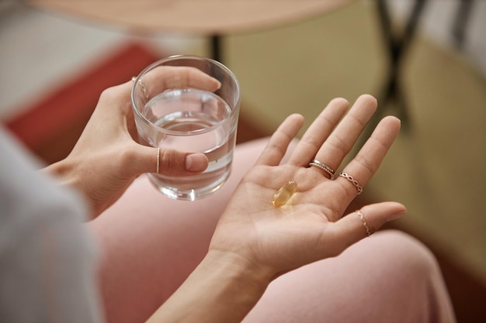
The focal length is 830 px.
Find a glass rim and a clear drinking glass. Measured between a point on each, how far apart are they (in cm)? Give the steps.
Glass rim: pixel (184, 132), depth ≈ 61.6 cm
Clear drinking glass: pixel (189, 121), depth ≈ 63.2 cm
Difference in the image plane ≈ 0.9 cm
Depth difference = 63.2 − 61.6 = 1.6 cm
Distance = √(difference in the image plane² + depth difference²) = √(0.9² + 1.6²) = 1.8 cm
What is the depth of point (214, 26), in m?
0.796
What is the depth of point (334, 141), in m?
0.600
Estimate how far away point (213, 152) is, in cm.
59.1
